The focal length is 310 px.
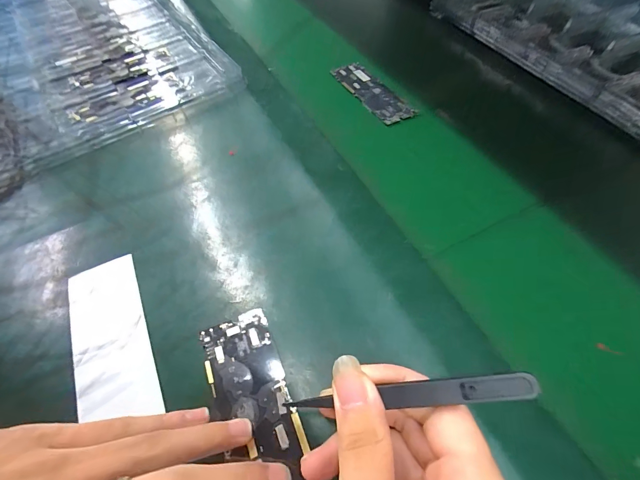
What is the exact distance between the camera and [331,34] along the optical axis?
0.63m

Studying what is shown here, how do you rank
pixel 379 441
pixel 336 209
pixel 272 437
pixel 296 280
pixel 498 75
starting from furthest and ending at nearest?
pixel 498 75, pixel 336 209, pixel 296 280, pixel 272 437, pixel 379 441

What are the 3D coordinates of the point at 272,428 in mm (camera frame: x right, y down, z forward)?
(-28, 110, 180)

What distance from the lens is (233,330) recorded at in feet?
0.69

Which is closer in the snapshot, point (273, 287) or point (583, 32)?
point (273, 287)

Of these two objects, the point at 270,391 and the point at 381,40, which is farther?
the point at 381,40

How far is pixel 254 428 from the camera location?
18.0cm

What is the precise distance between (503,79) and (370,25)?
0.932 feet

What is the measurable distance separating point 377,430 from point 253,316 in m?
0.12

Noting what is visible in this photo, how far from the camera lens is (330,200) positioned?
0.27 meters

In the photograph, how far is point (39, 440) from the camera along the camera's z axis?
0.438 ft

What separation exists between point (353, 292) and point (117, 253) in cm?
19.0

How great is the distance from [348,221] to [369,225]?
0.058ft

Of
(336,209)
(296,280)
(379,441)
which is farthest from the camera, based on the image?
(336,209)

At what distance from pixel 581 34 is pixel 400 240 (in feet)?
1.61

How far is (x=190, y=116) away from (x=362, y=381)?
0.37 m

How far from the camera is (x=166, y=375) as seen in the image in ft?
0.64

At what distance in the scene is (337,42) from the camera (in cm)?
65.7

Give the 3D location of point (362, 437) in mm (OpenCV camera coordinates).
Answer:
(17, 79, 124)

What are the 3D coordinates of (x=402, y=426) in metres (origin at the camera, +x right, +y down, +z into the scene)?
(0.040, 0.089, 0.148)

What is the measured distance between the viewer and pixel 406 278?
0.23m

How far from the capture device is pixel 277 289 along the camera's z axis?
238 mm

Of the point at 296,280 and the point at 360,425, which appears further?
the point at 296,280
